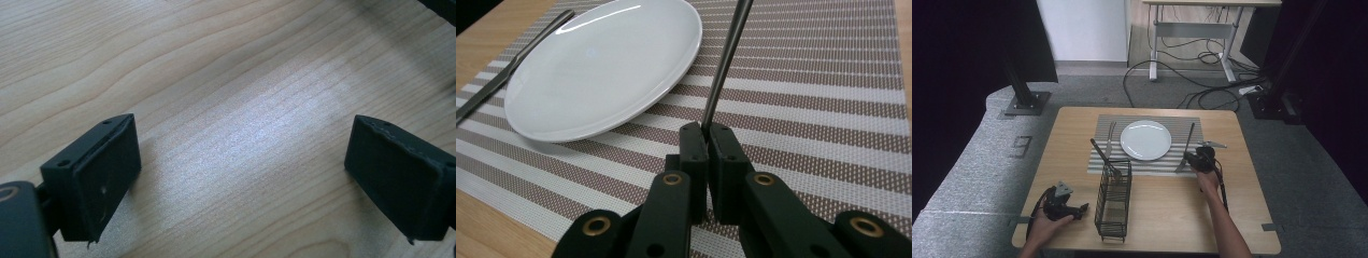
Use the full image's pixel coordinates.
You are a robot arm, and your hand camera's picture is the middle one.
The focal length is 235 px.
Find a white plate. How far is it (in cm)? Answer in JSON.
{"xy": [600, 69], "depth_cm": 23.0}
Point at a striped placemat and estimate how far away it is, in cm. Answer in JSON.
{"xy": [832, 81], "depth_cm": 15.7}
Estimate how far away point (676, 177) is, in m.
0.073
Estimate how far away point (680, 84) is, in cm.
19.5
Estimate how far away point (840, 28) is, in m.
0.182
